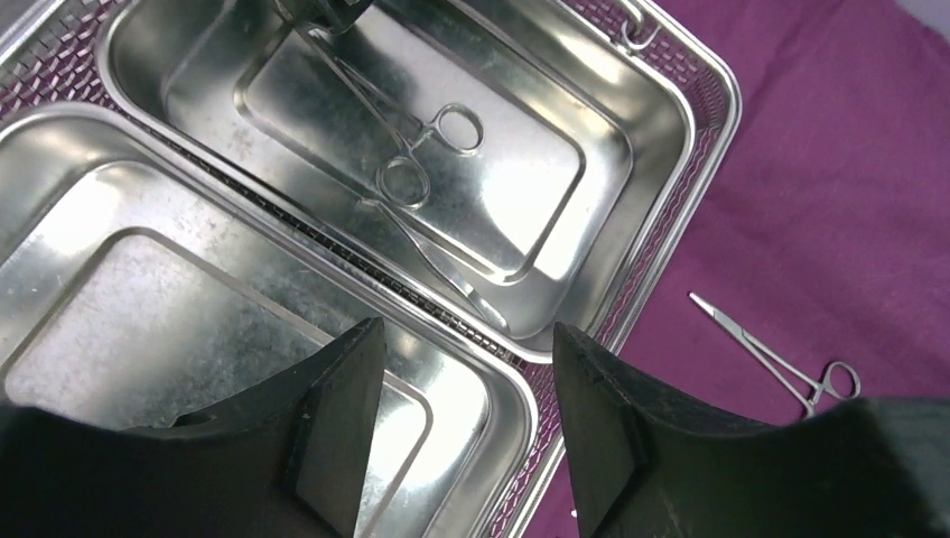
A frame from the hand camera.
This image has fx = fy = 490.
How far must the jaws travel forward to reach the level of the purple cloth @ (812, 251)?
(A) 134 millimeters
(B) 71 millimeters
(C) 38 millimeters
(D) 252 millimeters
A
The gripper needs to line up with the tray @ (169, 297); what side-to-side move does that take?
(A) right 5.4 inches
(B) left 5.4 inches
B
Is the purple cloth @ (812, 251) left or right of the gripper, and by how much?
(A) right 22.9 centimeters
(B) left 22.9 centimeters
A
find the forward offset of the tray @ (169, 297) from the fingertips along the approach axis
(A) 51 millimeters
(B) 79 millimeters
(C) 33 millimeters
A
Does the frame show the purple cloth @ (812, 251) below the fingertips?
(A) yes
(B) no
B
